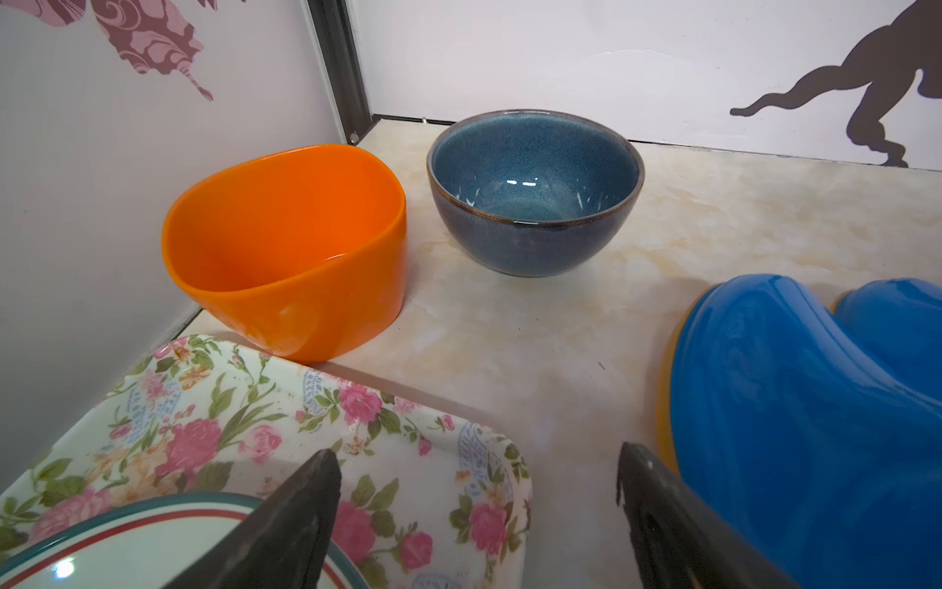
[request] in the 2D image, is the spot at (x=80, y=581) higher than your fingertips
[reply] No
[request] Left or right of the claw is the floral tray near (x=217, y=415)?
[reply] Left
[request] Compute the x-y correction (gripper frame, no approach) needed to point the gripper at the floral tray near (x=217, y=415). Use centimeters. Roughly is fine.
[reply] Left: 13 cm and down: 5 cm
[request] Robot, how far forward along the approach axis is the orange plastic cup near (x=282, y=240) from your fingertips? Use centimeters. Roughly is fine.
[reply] Around 15 cm
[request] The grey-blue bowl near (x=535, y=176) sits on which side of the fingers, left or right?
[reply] Right
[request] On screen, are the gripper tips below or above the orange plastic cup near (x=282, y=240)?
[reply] Below
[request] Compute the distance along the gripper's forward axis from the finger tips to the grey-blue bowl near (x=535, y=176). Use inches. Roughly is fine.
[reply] Around 9 in
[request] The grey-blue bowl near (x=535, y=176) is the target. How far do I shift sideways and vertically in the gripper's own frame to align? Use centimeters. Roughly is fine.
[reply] Right: 5 cm and up: 4 cm
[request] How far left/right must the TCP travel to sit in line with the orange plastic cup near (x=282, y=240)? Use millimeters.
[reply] Left: 130 mm
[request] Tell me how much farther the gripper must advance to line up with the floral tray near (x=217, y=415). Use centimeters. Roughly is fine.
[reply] Around 6 cm
